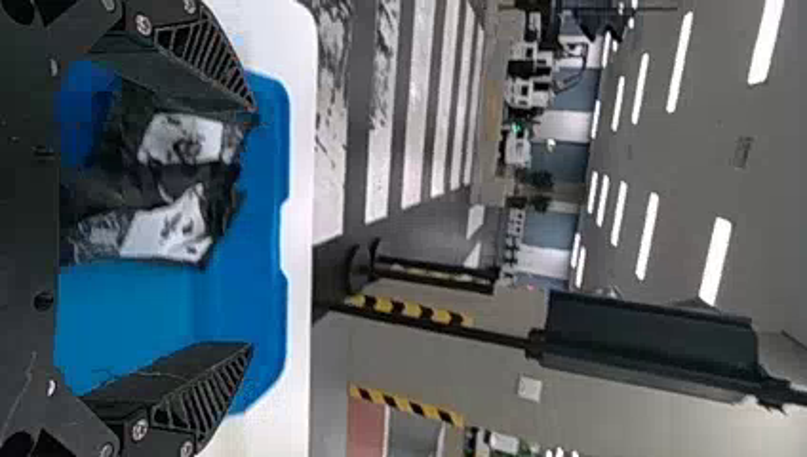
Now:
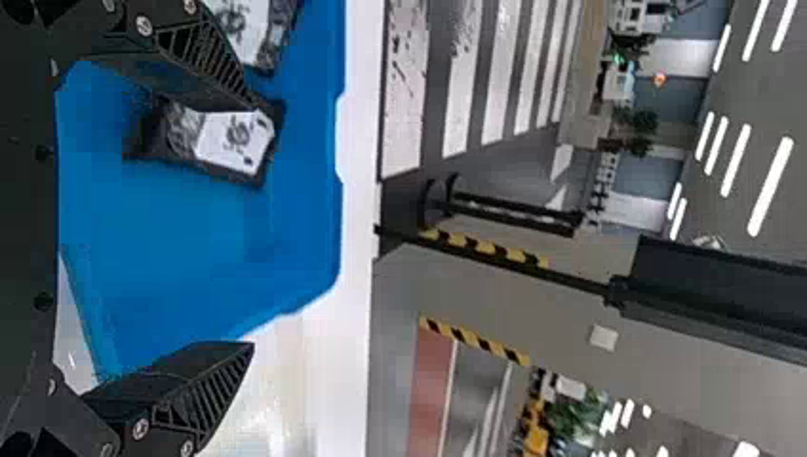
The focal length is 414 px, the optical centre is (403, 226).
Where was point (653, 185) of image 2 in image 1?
[556, 237]
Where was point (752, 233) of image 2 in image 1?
[640, 276]
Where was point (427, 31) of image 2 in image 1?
[345, 108]
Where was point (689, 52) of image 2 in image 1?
[572, 121]
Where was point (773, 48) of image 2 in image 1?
[633, 120]
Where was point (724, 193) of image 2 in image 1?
[613, 242]
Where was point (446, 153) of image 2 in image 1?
[368, 219]
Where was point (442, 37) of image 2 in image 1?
[359, 113]
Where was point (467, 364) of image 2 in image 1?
[401, 429]
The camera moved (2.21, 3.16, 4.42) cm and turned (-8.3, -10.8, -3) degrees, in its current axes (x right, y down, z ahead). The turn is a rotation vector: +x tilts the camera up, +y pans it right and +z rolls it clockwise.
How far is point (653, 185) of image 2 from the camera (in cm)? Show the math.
In image 1: (556, 237)
Lens distortion: small
With the camera's turn undone = (556, 237) rotated by (8.3, 10.8, 3) degrees = (655, 186)
Parallax in x = 655 − 653 = 2 px, too small to triangulate
Estimated depth ≈ 1156.6 cm
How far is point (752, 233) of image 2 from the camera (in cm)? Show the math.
In image 1: (640, 276)
Lens distortion: small
With the camera's turn undone = (640, 276) rotated by (8.3, 10.8, 3) degrees = (753, 235)
Parallax in y = 235 − 233 = 2 px, too small to triangulate
Estimated depth ≈ 520.0 cm
